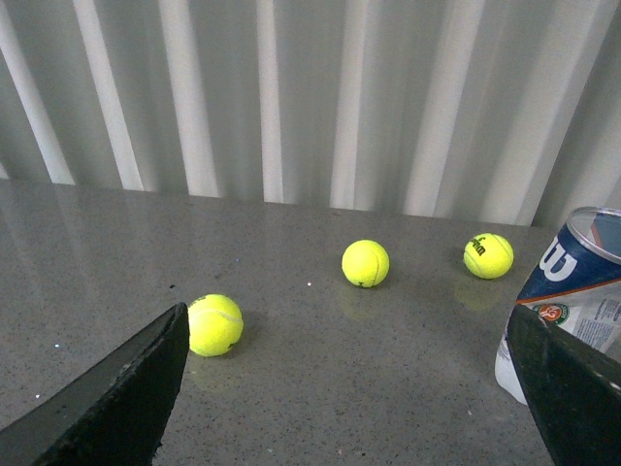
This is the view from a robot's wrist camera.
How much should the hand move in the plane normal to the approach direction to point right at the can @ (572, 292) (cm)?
21.2 centimeters right; 13.0 centimeters down
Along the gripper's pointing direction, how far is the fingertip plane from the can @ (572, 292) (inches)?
7.0 inches
